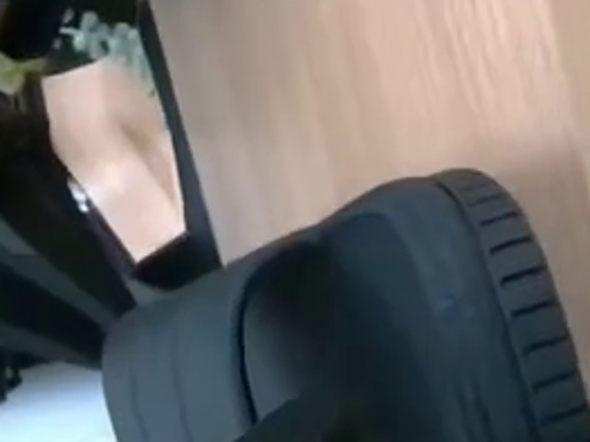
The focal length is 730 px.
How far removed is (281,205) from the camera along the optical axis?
236mm

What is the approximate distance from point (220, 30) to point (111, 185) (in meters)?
0.421

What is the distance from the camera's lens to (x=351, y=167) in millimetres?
192

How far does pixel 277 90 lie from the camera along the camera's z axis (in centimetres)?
21.8

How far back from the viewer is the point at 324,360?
0.117 metres

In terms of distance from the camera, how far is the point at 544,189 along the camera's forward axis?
13.1 centimetres

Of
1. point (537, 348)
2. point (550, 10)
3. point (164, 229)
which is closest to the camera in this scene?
point (537, 348)

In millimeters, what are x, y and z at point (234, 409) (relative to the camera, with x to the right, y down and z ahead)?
(-10, 32, 125)

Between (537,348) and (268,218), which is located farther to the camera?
(268,218)

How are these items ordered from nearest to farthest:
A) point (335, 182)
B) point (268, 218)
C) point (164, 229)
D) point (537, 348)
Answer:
point (537, 348) → point (335, 182) → point (268, 218) → point (164, 229)

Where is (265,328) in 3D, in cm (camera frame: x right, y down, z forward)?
(-0.5, 1.9, 12.7)

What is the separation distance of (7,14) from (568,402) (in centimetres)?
21.1

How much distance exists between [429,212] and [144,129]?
0.430 metres

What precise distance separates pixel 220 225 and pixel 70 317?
6.2 centimetres

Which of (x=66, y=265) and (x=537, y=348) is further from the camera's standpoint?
(x=66, y=265)

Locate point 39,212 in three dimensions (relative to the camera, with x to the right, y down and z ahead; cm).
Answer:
(-8.2, -0.2, 25.6)

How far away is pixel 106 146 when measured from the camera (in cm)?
62.5

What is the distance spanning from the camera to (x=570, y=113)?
4.84 inches

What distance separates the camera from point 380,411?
4.28 inches

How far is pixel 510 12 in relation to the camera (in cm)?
13.0

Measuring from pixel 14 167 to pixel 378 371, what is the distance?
0.184m

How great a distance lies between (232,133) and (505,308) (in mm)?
175
